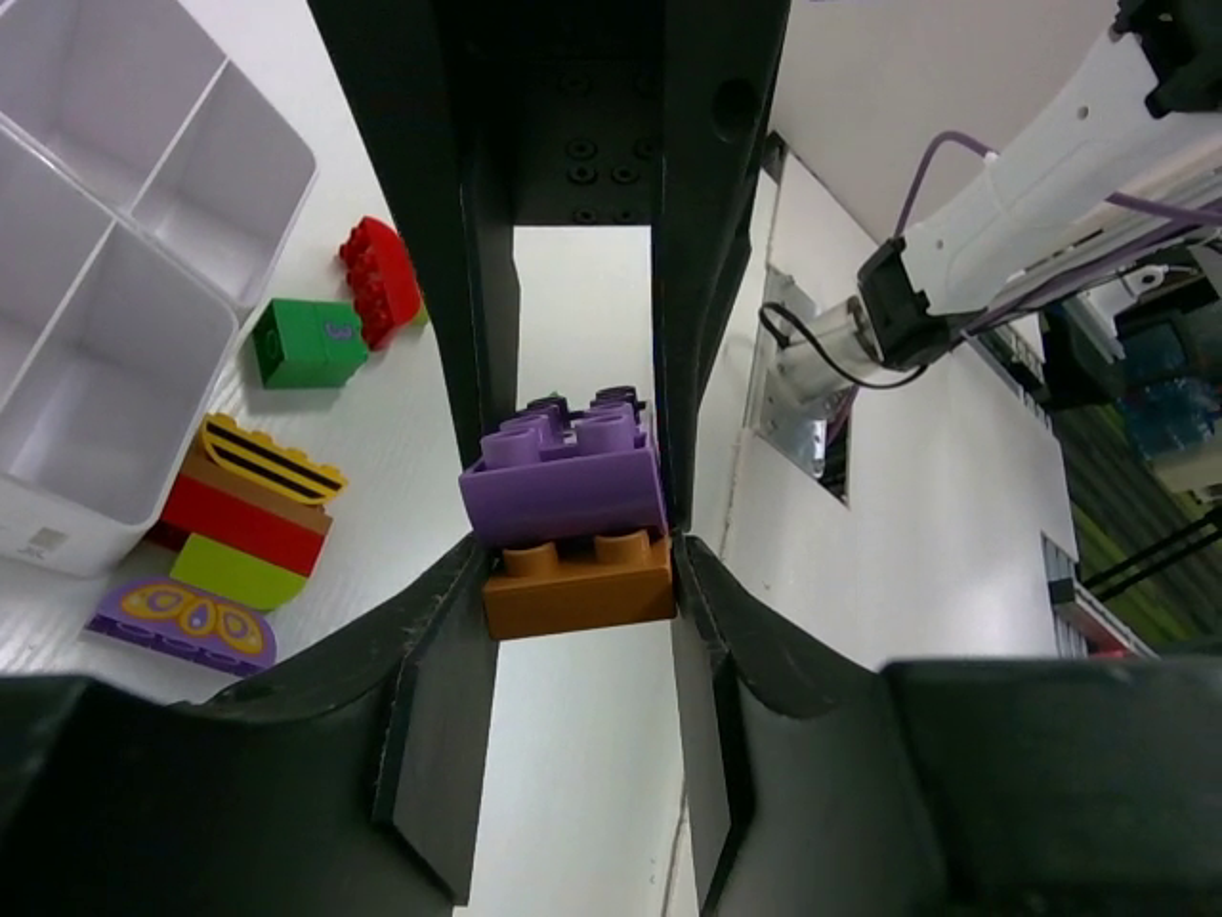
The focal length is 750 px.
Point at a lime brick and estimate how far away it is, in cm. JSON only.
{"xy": [249, 570], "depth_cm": 29.0}
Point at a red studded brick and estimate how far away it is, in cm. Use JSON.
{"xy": [382, 277], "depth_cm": 38.2}
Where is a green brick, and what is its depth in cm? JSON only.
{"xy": [306, 344], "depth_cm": 34.0}
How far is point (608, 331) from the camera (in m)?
0.526
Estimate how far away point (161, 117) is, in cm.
31.0
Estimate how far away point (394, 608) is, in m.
0.104
